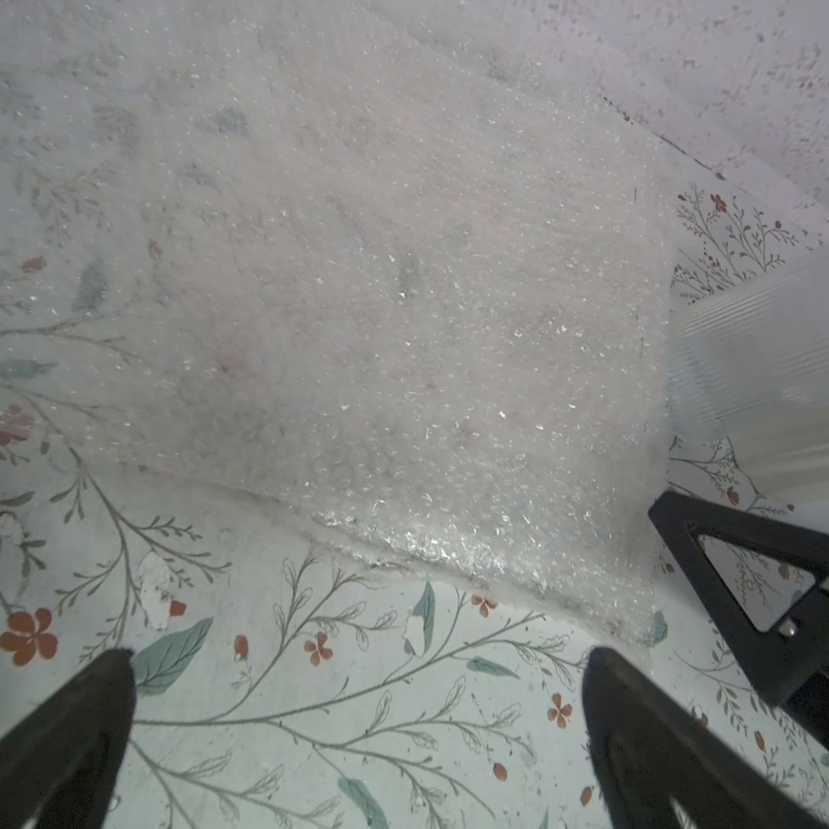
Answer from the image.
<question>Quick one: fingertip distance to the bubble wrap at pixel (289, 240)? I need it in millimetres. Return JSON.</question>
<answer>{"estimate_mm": 205}</answer>
